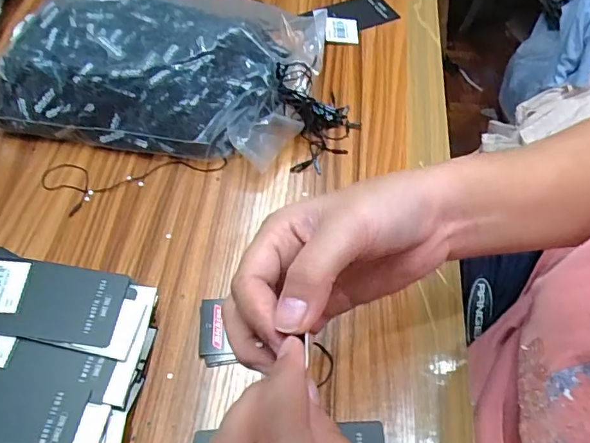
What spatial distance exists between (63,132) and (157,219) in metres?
0.110

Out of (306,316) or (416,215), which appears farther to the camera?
(416,215)

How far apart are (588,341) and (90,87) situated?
374mm

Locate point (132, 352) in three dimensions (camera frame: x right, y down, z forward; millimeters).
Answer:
(-96, 77, 303)

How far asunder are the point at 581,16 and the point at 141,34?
2.791 feet

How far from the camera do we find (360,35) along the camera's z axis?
1.688 feet

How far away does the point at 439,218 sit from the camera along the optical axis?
243mm

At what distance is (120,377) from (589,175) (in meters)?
0.294

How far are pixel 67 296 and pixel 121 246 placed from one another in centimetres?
6.7

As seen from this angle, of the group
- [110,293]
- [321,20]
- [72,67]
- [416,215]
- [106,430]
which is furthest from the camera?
[321,20]

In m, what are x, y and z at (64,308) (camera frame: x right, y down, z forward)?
(-0.137, 0.052, 0.305)

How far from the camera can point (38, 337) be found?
29.3cm

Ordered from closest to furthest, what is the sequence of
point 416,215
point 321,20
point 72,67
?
point 416,215 < point 72,67 < point 321,20

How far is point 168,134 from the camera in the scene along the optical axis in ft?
1.314

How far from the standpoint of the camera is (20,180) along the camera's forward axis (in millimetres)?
402

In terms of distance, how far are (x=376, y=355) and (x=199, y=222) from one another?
0.160m

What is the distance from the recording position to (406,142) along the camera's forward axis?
0.434 m

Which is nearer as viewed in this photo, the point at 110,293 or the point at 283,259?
the point at 283,259

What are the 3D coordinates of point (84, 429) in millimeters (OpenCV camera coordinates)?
(-113, 111, 275)

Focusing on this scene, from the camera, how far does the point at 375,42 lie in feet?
1.686

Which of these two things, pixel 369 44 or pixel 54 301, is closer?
pixel 54 301

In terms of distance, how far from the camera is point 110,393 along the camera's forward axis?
11.37 inches

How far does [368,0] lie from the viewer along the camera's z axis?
543 millimetres
